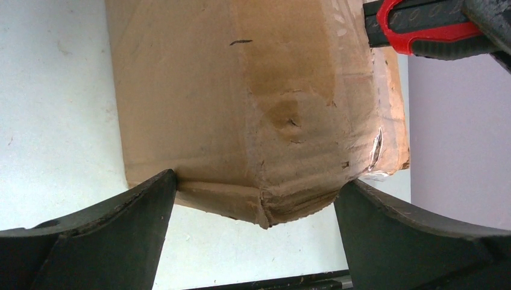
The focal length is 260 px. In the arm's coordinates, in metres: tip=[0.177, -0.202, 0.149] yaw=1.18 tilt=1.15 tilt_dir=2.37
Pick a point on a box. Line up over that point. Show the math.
Box: pixel (260, 108)
Where the gripper would land: (160, 177)
Gap right in the image ≈ -0.037 m (as if seen from straight overhead; perspective puts the point's pixel right of the landing spot)
Gap up in the image ≈ 0.024 m
Image right, in the arm's axes = (cos(yaw), sin(yaw)) = (cos(1.18), sin(1.18)) = (0.381, 0.925)
Image up, in the arm's axes = (-sin(yaw), cos(yaw)) = (-0.925, 0.381)
Move = gap right × image right + gap up × image up = -0.037 × (0.381, 0.925) + 0.024 × (-0.925, 0.381) = (-0.036, -0.025) m
Target = tip + move = (0.177, -0.202) + (-0.036, -0.025) = (0.141, -0.227) m
Distance to move = √((-0.036)² + (-0.025)²) = 0.044 m
Already lined up (within 0.02 m)? 0.044 ≥ 0.02, so no
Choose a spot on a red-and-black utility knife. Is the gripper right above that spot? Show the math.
Red-and-black utility knife: pixel (440, 29)
Where the gripper would land: (160, 177)
Gap right in the image ≈ 0.017 m
Gap up in the image ≈ 0.053 m
Image right, in the arm's axes = (cos(yaw), sin(yaw)) = (cos(1.18), sin(1.18)) = (0.381, 0.925)
Image up, in the arm's axes = (-sin(yaw), cos(yaw)) = (-0.925, 0.381)
Move = gap right × image right + gap up × image up = 0.017 × (0.381, 0.925) + 0.053 × (-0.925, 0.381) = (-0.043, 0.036) m
Target = tip + move = (0.177, -0.202) + (-0.043, 0.036) = (0.134, -0.166) m
Distance to move = √((-0.043)² + 0.036²) = 0.056 m
Lined up (within 0.02 m)? 0.056 ≥ 0.02, so no
